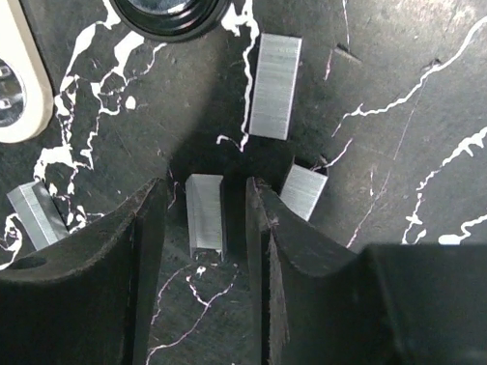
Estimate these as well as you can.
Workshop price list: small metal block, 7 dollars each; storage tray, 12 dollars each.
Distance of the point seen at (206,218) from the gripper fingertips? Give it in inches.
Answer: 0.7 in
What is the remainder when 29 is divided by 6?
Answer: The remainder is 5
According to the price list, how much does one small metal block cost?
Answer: One small metal block costs 7 dollars.
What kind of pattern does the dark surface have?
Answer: White, marble-like veins
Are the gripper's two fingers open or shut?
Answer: Open
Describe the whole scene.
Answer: A gripper with two dark fingers reaches over a dark surface with pale veins. Several small grey rectangular pieces lie on the surface, one of them between the fingers. Parts of a round dark object and a pale rounded object show near the top left.
